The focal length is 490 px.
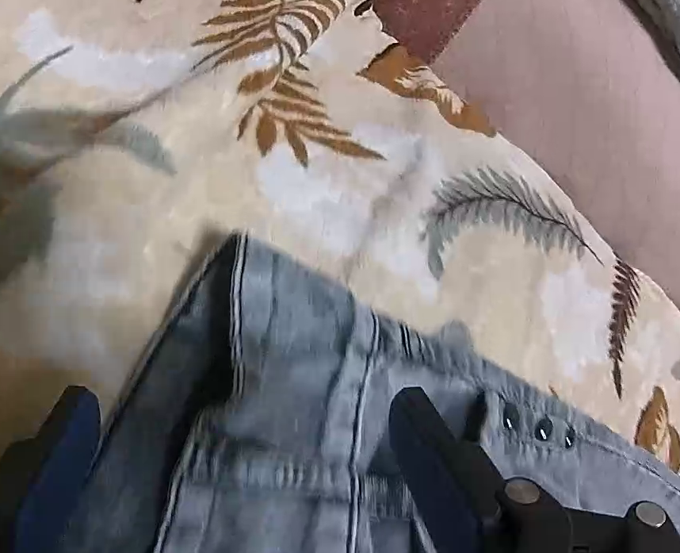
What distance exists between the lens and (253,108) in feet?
0.78

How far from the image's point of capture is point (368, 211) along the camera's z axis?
0.25 meters

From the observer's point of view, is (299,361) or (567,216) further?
(567,216)

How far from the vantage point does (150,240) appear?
0.16 m

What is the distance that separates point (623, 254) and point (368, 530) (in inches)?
18.13

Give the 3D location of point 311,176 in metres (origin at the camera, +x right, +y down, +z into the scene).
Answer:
(-0.014, -0.050, 0.241)

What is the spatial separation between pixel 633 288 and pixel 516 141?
199 mm

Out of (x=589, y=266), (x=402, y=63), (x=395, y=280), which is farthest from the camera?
(x=589, y=266)

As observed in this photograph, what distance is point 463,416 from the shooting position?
22.3 centimetres

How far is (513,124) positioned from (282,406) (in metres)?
0.36

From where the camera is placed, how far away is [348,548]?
151 mm

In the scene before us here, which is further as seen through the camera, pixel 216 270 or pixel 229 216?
pixel 229 216

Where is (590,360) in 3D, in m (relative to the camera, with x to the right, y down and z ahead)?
(0.193, 0.062, 0.332)

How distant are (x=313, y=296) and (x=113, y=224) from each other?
81 mm

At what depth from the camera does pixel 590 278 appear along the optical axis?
1.249 feet

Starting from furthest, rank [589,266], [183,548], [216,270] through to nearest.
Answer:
[589,266]
[216,270]
[183,548]

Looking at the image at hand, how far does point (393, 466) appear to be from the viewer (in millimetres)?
183

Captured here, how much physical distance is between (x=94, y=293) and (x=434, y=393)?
0.15m

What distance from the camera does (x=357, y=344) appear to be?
0.639 ft

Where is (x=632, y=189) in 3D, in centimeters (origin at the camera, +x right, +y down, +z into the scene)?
(30.5, -8.4, 43.0)

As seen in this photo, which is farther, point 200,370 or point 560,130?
point 560,130

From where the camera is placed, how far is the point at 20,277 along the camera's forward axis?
11.5 cm

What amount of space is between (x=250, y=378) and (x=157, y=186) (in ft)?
0.25
